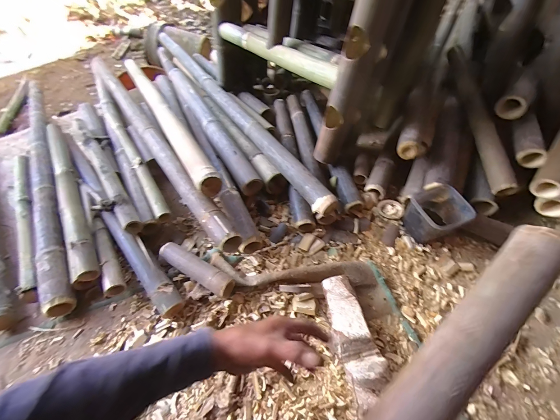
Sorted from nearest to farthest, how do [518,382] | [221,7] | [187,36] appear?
1. [518,382]
2. [221,7]
3. [187,36]

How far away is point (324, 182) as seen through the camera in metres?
0.788

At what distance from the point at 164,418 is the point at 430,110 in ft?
3.622

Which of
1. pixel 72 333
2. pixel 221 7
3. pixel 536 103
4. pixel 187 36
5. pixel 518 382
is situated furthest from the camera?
pixel 187 36

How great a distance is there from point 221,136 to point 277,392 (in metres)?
0.746

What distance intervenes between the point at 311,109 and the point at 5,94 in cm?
186.6

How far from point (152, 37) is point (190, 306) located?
5.457 feet

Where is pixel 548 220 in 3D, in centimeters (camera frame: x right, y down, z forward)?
(73.9, 2.9, 69.3)

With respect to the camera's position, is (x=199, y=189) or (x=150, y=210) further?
(x=150, y=210)

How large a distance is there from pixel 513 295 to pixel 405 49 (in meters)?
0.758

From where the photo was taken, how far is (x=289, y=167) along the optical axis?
0.714 m

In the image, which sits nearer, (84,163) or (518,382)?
(518,382)

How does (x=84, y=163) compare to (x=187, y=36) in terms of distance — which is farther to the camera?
(x=187, y=36)

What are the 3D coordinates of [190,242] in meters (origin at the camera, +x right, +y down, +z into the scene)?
(-0.260, 0.093, 0.726)

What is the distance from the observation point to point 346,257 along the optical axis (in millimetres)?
677

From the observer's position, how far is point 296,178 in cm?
69.3

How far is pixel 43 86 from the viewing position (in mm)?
1472

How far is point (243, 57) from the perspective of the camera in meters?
1.059

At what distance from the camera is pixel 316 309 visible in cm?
60.2

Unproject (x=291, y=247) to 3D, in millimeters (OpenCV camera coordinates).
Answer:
(32, 105, 703)

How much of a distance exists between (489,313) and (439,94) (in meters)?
0.883

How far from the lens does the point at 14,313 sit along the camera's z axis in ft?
2.010

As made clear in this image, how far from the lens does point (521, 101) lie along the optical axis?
0.690 m
